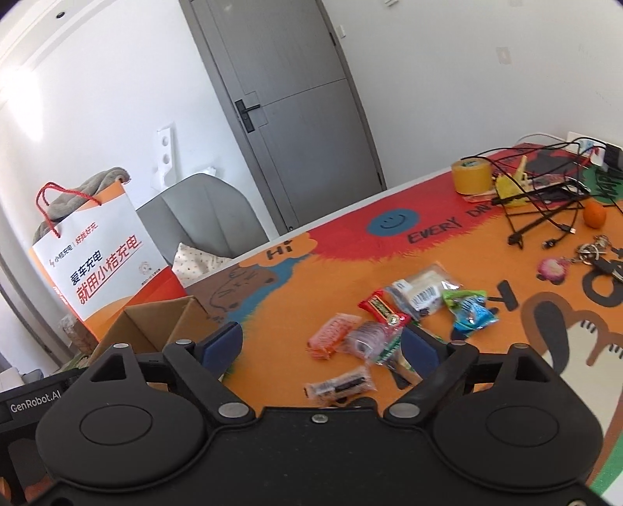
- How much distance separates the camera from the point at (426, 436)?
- 48 mm
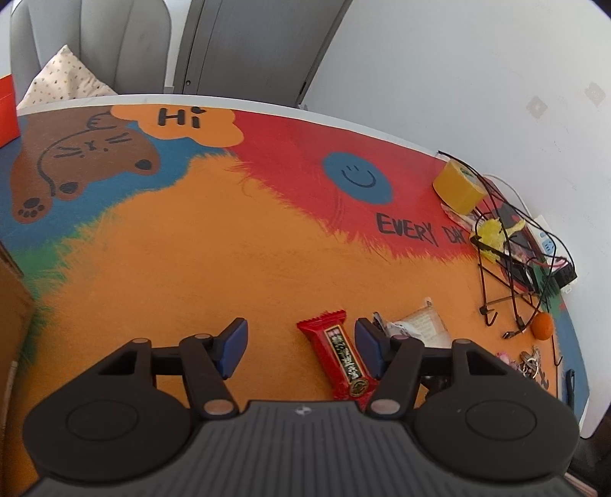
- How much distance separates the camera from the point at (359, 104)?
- 1206 mm
